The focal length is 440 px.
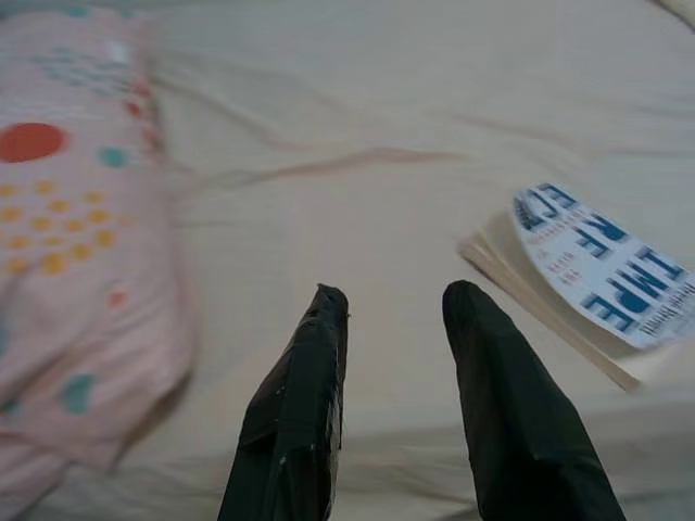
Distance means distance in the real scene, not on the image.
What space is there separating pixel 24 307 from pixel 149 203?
0.141m

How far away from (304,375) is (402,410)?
1.093 ft

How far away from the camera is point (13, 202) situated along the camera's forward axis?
0.342 m

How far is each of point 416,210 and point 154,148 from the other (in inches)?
12.03

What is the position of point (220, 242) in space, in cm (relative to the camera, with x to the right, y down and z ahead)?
(-14.5, -2.5, 49.1)

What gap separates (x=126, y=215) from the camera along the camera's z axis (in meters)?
0.377

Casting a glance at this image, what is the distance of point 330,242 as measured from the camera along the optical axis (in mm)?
484

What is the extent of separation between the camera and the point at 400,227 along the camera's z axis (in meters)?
0.491

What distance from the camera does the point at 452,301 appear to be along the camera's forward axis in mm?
100

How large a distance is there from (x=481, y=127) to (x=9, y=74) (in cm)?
54.0

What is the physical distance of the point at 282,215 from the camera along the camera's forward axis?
20.11 inches

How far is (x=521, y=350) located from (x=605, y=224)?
44.9 cm

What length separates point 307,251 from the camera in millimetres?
478

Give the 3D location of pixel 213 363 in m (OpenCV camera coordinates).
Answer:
(-0.128, 0.090, 0.408)

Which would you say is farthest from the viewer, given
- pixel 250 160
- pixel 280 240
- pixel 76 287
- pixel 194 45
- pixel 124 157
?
pixel 194 45

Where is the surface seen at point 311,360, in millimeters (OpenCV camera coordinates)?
(-7, 16, 74)

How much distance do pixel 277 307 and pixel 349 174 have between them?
0.199 metres

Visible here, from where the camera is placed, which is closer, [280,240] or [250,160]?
[280,240]

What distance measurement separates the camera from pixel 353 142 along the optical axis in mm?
575

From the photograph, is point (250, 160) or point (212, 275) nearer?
point (212, 275)

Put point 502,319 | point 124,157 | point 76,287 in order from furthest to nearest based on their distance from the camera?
1. point 124,157
2. point 76,287
3. point 502,319

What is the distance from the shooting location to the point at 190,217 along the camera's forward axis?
0.515m

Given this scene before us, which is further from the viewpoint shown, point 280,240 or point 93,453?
point 280,240
